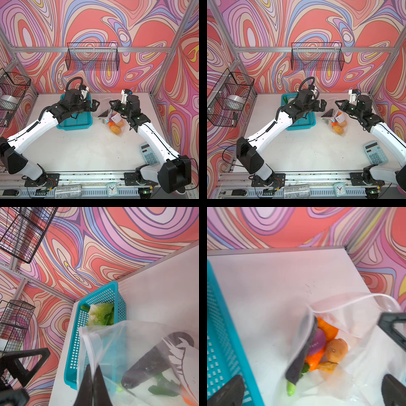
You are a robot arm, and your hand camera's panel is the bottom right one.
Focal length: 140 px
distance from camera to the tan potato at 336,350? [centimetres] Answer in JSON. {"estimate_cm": 37.4}
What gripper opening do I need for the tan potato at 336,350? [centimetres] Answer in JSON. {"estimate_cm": 5.8}
